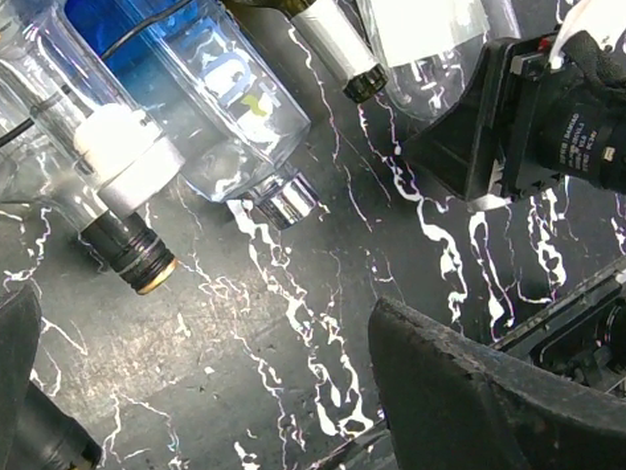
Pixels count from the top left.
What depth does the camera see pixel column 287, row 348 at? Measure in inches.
15.7 in from the camera.
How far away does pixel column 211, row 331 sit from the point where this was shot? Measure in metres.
Roughly 0.370 m.
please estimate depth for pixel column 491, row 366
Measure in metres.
Close to 0.099 m.
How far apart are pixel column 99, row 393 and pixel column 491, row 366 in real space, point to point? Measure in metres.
They're about 0.290 m apart.
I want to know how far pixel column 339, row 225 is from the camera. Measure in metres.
I'd say 0.426 m.
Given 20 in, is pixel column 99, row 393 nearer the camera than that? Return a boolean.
True
